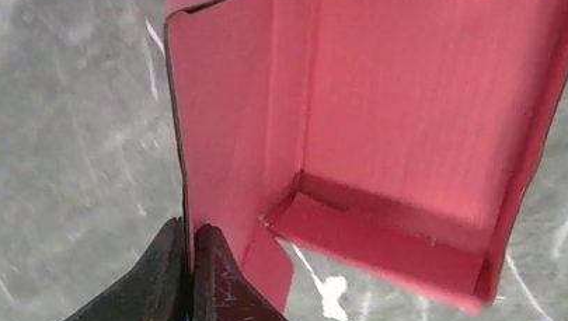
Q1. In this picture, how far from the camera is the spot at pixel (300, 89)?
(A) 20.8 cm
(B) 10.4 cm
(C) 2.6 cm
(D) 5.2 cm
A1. (A)

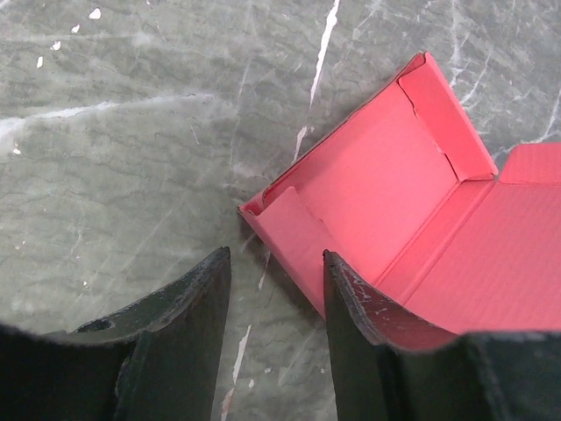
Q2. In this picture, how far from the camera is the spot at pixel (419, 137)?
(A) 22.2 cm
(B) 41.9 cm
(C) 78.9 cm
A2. (A)

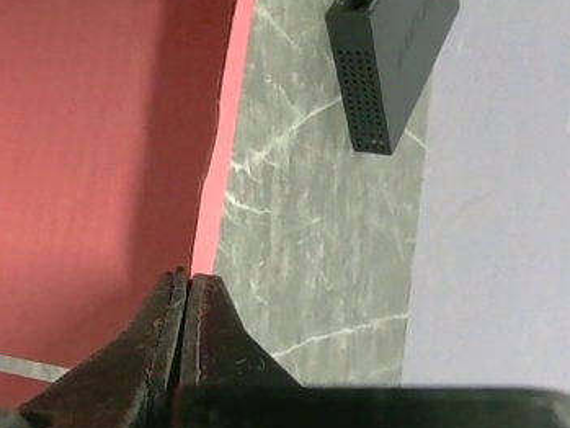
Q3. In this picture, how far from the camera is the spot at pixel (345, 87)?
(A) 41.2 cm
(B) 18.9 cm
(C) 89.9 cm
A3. (A)

